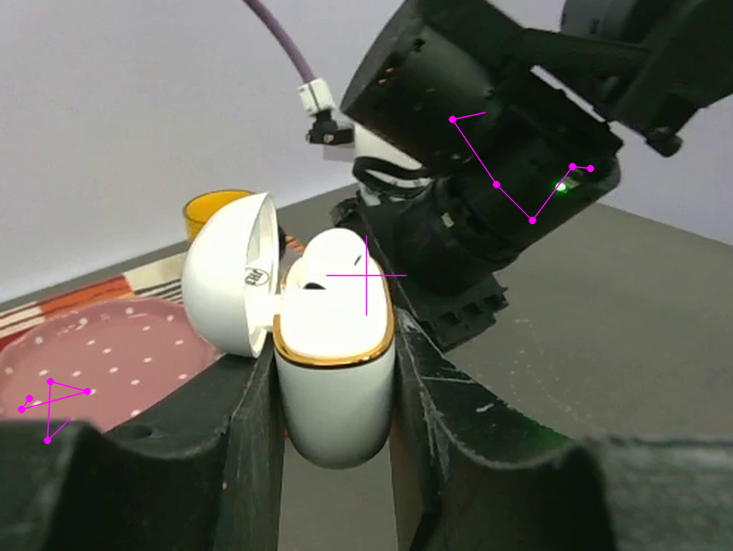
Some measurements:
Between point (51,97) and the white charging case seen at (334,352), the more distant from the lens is point (51,97).
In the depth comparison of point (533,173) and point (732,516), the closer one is point (732,516).
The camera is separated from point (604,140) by 0.252 metres.
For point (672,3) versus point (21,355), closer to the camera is point (672,3).
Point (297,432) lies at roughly 0.109 metres from the camera.
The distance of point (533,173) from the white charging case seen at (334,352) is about 0.175 metres.
